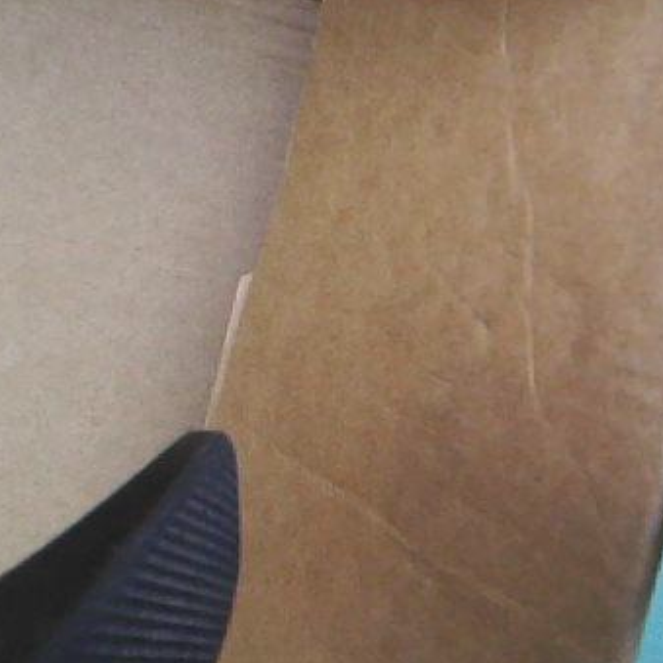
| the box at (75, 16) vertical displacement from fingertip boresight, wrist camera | 4.5 cm up. |
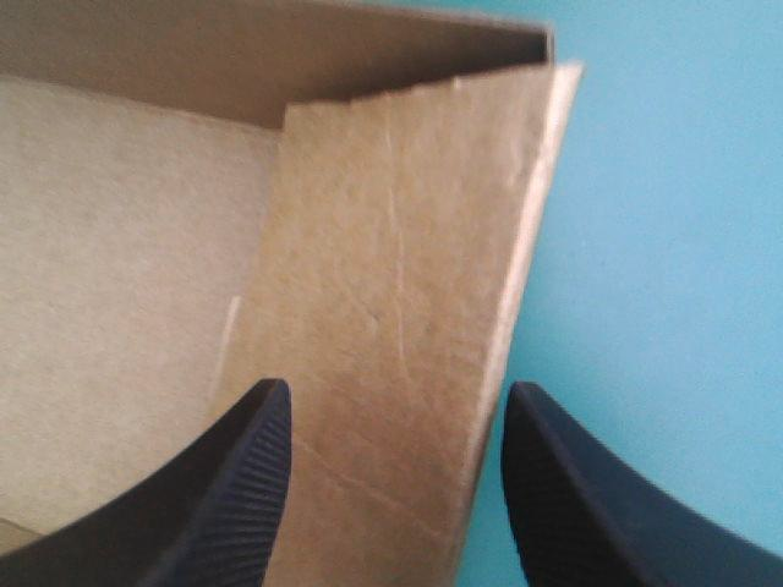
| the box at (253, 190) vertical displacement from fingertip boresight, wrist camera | 1.7 cm up. |
